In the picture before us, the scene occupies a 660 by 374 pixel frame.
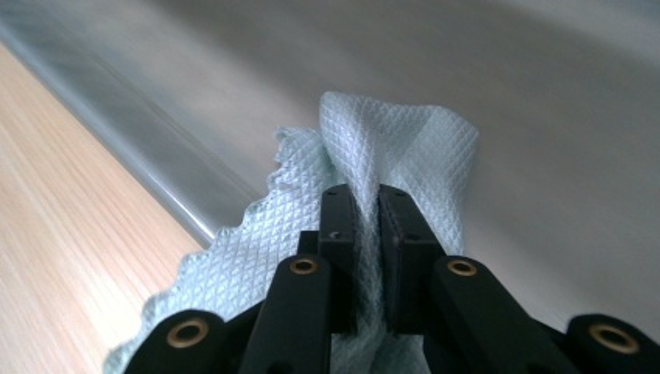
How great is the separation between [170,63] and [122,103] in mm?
30

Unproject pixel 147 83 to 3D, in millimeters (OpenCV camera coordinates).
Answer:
(-85, -48, 157)

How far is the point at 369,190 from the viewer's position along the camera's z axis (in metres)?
0.095

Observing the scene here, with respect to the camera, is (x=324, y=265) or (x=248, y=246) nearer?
(x=324, y=265)

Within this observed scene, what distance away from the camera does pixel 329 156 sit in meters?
0.115

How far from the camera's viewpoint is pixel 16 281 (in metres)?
0.114

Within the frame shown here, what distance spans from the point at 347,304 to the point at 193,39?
6.21 inches

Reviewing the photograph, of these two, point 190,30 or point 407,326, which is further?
point 190,30

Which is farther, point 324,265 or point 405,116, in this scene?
point 405,116

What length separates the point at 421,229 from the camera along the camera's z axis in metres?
0.074

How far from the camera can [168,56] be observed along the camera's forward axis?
16.6cm

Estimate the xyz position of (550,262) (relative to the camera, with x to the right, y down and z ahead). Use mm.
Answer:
(73, 25, 112)

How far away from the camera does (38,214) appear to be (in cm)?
12.6

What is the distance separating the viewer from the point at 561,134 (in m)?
0.136

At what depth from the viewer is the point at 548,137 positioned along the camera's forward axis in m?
0.136

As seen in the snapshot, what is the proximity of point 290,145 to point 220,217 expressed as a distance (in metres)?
0.037

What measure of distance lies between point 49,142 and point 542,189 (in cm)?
20.0

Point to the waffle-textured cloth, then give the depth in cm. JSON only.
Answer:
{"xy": [405, 147], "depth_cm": 11.3}
